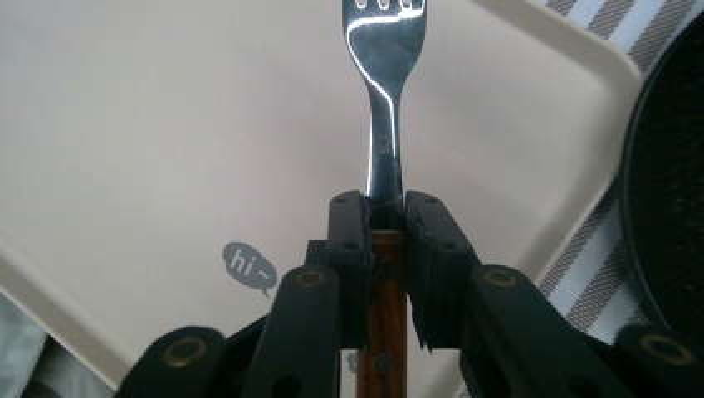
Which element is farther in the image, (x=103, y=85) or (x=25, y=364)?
(x=25, y=364)

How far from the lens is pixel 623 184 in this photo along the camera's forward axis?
0.148 metres

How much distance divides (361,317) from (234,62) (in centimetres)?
16.9

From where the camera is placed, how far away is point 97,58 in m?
0.206

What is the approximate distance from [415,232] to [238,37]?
0.164 metres

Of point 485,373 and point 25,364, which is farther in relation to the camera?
point 25,364

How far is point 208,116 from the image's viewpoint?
0.639 ft

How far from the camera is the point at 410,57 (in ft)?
0.307

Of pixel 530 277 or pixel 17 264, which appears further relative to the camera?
pixel 17 264

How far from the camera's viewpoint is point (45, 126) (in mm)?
207

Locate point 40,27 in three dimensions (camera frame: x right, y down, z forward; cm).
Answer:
(-18.3, -10.1, 21.2)

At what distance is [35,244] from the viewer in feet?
0.667

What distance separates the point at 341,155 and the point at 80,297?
164 millimetres

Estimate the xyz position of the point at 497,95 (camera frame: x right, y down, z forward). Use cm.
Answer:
(7.1, -5.1, 17.6)

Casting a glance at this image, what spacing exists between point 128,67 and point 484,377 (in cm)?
23.0

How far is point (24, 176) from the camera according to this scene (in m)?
0.207

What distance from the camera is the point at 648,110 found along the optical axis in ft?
0.488

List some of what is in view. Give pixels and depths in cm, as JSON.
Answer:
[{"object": "tray", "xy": [166, 125], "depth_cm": 19.7}, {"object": "fork", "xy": [382, 82], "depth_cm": 9.4}]
